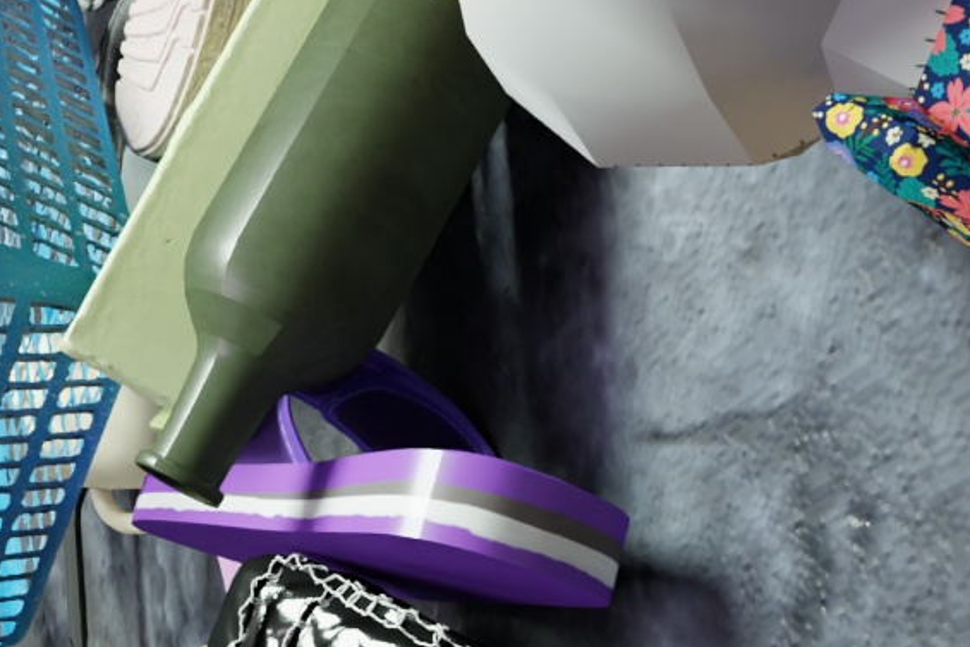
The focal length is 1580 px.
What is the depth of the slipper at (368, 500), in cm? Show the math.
Edges: (148, 478), (623, 550)
True size parallel to the image plane: about 17.8 cm
Size in the image = sqrt((623 - 148)^2 + (550 - 478)^2) = 480 px
Depth = focal length * true size / size in the image = 1580 * 17.8 / 480 = 58.6 cm
